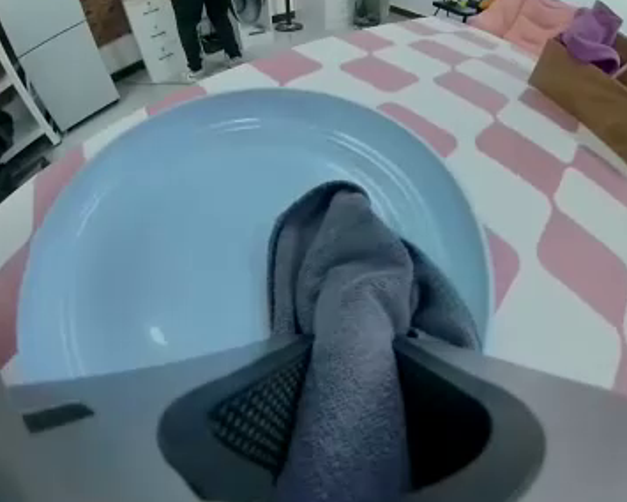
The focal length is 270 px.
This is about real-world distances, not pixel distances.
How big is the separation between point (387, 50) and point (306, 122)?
0.742 ft

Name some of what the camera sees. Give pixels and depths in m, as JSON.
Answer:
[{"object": "dark blue-grey cloth", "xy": [343, 345], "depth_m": 0.089}]

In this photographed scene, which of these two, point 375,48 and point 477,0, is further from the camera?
point 477,0

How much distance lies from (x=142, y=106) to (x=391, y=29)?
2005 mm

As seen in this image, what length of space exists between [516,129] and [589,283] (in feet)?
0.545

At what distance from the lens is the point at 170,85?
173.4 cm

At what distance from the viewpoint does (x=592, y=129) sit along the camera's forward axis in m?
0.193

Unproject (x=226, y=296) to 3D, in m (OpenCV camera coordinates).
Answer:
(-0.048, 0.026, 0.150)

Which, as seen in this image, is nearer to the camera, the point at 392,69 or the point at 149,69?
the point at 392,69

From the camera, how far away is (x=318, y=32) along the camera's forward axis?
217.7 cm

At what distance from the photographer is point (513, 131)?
19.8 cm

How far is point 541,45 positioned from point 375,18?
6.045 feet

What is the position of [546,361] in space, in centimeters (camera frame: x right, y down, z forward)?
(12.3, 6.7, 11.0)

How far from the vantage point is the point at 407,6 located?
2369mm

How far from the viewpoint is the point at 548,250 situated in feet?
0.458

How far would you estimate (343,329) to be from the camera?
0.092m

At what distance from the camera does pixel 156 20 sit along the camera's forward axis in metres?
1.389

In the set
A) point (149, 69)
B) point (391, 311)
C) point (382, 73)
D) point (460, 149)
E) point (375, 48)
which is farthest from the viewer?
point (149, 69)
